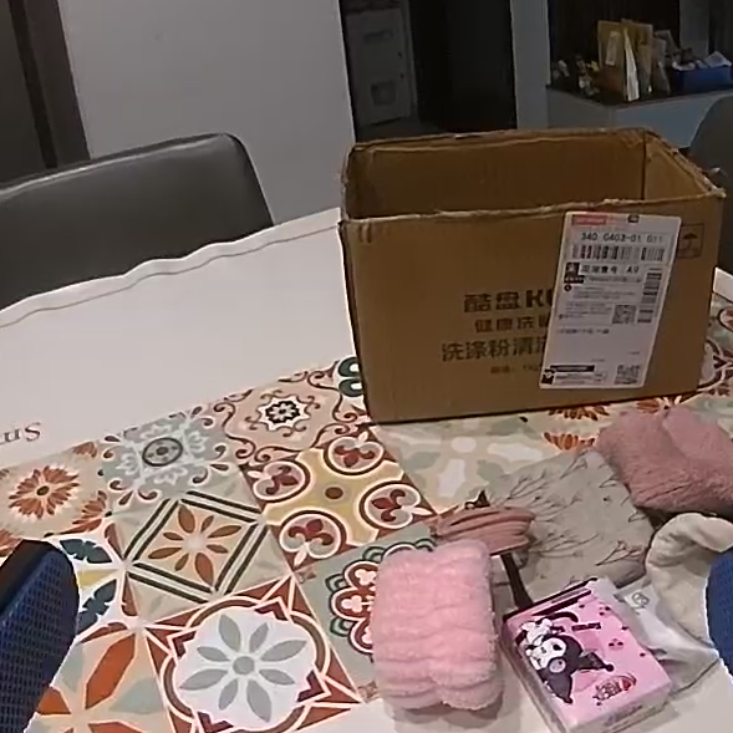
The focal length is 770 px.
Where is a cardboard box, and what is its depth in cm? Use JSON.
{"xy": [459, 233], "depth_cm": 43.0}
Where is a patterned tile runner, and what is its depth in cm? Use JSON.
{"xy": [224, 536], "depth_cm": 42.9}
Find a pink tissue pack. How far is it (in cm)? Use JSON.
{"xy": [576, 648], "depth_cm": 30.8}
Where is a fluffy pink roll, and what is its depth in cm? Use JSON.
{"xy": [432, 626], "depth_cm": 29.7}
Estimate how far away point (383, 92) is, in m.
3.746
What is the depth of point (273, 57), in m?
1.525
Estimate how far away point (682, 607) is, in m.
0.327
